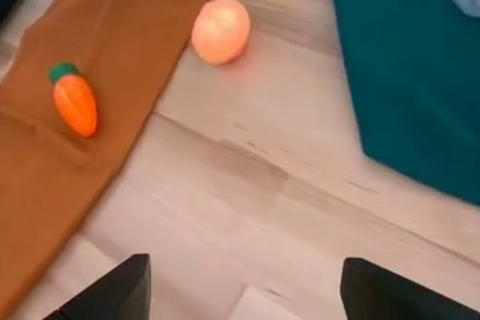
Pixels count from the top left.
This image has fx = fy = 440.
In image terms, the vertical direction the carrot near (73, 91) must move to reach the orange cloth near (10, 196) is down.
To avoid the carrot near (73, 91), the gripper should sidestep right.
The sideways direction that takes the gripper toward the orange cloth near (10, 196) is left.
